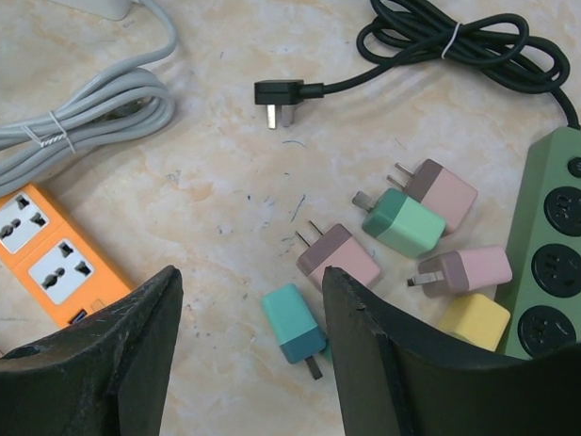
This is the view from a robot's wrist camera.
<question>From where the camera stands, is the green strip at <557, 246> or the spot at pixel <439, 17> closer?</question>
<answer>That would be the green strip at <557, 246>.</answer>
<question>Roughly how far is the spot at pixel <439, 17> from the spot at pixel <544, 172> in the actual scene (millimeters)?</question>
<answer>Close to 151 millimeters.</answer>
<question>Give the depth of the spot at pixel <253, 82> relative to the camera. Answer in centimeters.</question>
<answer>It's roughly 34.5 centimeters from the lens.</answer>
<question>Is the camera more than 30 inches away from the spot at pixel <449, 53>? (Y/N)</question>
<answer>N</answer>
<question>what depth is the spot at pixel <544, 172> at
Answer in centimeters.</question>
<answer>Around 30.7 centimeters.</answer>
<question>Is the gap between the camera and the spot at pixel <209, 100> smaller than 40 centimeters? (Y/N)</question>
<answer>Y</answer>
